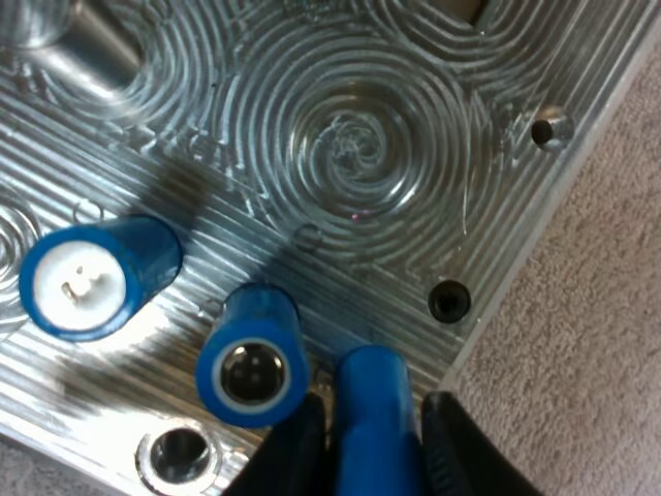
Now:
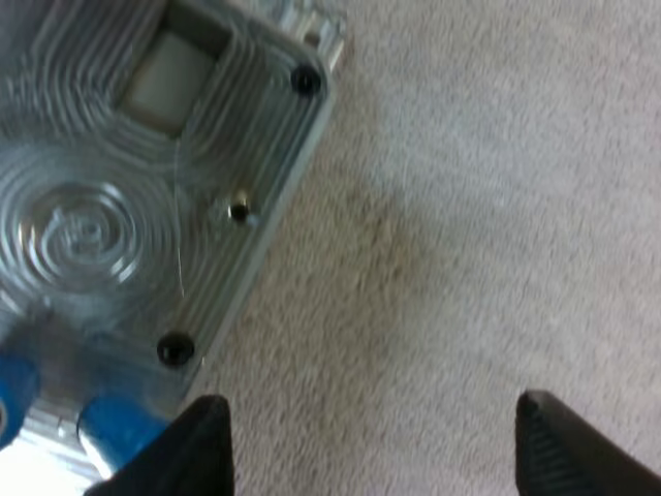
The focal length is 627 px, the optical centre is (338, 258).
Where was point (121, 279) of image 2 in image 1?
[396, 207]
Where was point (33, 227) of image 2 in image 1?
[306, 136]
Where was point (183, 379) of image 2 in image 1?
[455, 339]
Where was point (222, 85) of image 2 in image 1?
out of view
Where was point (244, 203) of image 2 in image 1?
[552, 119]
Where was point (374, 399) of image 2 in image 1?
[640, 380]
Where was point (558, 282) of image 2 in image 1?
out of view
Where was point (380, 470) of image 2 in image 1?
[634, 464]
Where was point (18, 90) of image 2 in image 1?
out of view
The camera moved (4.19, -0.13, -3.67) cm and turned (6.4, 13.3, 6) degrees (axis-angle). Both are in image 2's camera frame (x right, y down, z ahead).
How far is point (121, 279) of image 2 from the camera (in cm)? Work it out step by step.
Match in image 1: (396, 207)
Lens distortion: small
With the camera's turn undone = (396, 207) rotated by (-6.4, -13.3, -6) degrees = (248, 279)
Parallax in x = 248 - 121 = 127 px
Pixels from centre = 248 - 338 = -90 px
Depth = (focal length * move right - pixels from centre * move ahead) / parallax = (627 * 4.19 - (-90) * (-3.67)) / 127 = (2627.13 - 330.3) / 127 = 2296.83 / 127 = 18.1 cm
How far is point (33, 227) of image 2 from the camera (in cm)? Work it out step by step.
Match in image 1: (306, 136)
Lens distortion: small
With the camera's turn undone = (306, 136) rotated by (-6.4, -13.3, -6) degrees = (148, 216)
Parallax in x = 148 - 33 = 115 px
Pixels from centre = 148 - 338 = -190 px
Depth = (focal length * move right - pixels from centre * move ahead) / parallax = (627 * 4.19 - (-190) * (-3.67)) / 115 = (2627.13 - 697.3) / 115 = 1929.83 / 115 = 16.8 cm
